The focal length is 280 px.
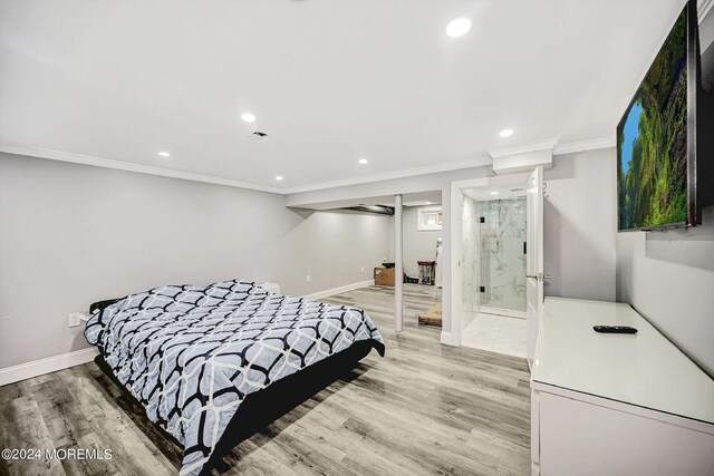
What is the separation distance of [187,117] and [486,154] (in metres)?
2.90

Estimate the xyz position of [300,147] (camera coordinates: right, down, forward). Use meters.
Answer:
(-0.58, -0.93, 2.84)

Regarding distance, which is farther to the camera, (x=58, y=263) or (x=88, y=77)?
(x=58, y=263)

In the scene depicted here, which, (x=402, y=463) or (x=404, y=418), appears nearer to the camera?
(x=402, y=463)

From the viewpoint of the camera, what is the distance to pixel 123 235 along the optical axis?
132 inches

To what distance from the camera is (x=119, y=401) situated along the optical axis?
7.66 feet

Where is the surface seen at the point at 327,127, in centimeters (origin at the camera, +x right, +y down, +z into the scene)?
(-25, -93, 233)

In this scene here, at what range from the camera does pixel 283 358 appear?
209 cm

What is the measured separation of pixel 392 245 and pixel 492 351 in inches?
214

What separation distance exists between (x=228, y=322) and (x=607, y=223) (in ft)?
12.2

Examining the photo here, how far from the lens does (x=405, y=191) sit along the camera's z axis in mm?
3867

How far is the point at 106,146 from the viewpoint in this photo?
108 inches

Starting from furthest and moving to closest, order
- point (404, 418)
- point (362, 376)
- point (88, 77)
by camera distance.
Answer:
point (362, 376) > point (404, 418) > point (88, 77)

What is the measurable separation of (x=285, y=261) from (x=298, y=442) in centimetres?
373

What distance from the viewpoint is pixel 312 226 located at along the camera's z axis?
19.6 ft

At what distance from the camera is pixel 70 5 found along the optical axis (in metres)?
1.11

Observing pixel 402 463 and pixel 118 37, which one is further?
pixel 402 463

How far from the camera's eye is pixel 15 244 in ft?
8.84

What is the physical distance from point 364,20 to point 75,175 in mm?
3656

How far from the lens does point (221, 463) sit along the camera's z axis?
1704mm

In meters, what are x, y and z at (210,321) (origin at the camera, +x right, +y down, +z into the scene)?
(-1.43, 0.81, 2.68)

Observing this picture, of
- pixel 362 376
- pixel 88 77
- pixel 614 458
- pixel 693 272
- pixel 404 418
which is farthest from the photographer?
pixel 362 376

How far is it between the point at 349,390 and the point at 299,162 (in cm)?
255
